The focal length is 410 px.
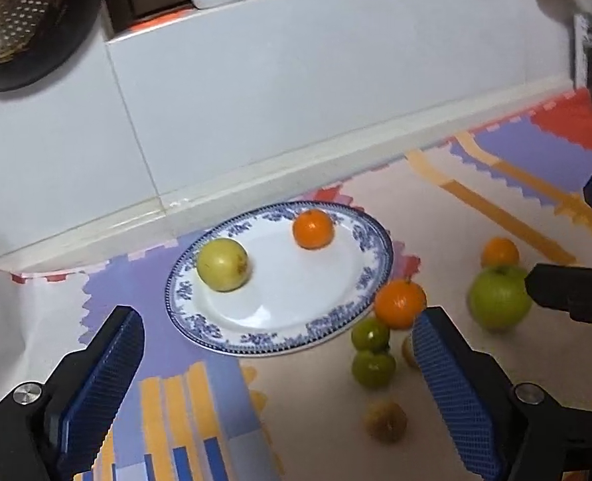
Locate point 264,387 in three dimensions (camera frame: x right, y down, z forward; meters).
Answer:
(-0.022, 0.108, 0.285)

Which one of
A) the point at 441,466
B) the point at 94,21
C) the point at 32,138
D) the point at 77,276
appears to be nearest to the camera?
the point at 441,466

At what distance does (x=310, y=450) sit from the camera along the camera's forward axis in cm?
23.7

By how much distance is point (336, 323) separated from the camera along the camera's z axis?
1.016 feet

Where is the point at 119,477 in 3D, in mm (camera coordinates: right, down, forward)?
(-119, 169, 232)

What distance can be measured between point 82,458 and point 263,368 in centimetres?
23.8

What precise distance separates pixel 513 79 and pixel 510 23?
90 mm

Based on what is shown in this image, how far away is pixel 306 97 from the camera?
45.2 cm

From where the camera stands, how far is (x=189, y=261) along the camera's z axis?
421 mm

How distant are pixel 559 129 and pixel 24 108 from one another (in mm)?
717

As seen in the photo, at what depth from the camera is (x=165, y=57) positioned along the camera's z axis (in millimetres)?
376

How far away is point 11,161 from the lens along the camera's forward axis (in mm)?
366

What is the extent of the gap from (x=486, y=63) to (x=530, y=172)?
0.612 ft

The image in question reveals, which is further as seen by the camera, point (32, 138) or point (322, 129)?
point (322, 129)

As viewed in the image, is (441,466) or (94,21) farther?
(94,21)

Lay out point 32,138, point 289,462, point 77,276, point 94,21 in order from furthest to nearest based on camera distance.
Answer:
point 77,276, point 32,138, point 94,21, point 289,462

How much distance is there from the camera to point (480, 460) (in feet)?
0.226

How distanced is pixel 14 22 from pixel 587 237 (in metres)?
0.583

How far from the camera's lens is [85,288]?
424 mm

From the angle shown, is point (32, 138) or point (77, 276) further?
point (77, 276)

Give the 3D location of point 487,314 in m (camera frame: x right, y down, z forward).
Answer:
(0.136, 0.055, 0.265)

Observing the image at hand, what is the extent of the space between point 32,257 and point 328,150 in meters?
0.390

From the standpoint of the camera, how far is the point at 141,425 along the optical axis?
27.0 centimetres
